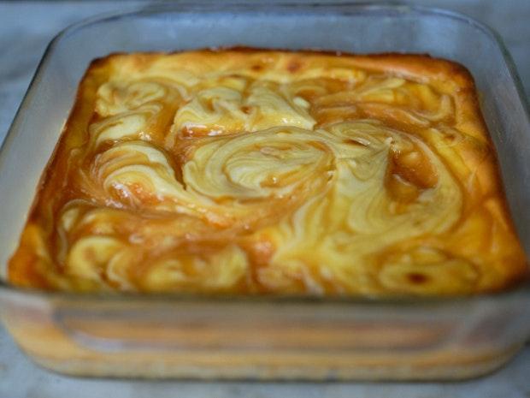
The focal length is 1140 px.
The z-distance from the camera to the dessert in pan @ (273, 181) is 19.9 inches.
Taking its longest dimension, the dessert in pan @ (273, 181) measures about 7.9 inches.
